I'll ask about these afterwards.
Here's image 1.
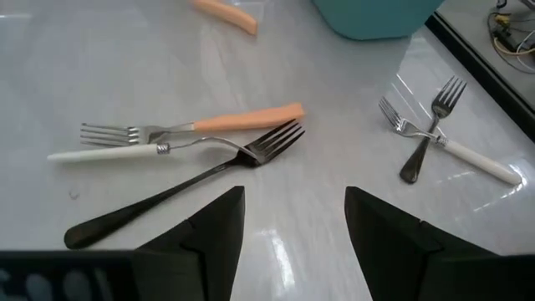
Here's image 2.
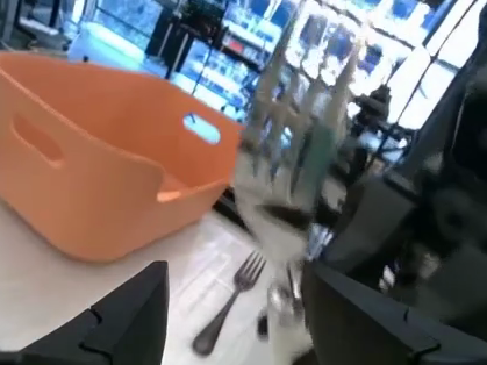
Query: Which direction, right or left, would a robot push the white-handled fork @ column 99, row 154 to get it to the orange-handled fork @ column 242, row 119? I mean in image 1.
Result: right
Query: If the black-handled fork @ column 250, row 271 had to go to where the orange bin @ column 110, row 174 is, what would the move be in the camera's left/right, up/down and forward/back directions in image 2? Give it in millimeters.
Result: left: 123 mm; up: 95 mm; back: 161 mm
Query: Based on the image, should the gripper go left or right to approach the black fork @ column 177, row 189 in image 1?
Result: left
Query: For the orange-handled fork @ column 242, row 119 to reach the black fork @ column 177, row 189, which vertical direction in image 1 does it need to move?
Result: down
